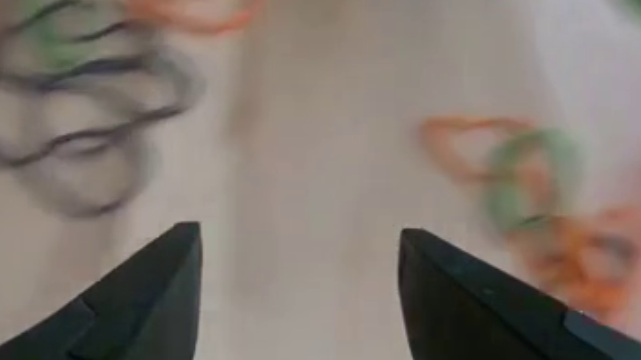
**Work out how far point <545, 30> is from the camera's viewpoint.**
414 millimetres

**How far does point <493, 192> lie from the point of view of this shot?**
319 millimetres

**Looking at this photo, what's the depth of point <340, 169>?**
286 millimetres

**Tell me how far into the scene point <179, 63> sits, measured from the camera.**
277 millimetres

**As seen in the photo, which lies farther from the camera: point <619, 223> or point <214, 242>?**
point <619, 223>

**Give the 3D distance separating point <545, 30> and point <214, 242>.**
289 millimetres

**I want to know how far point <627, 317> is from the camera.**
313 millimetres

